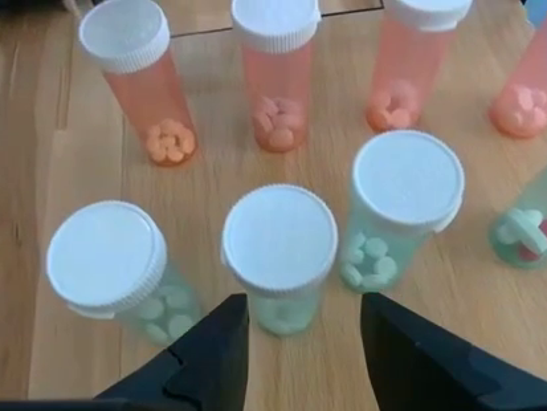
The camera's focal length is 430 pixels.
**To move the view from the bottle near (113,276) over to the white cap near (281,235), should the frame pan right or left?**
right

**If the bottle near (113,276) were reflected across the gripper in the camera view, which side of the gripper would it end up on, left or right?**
right

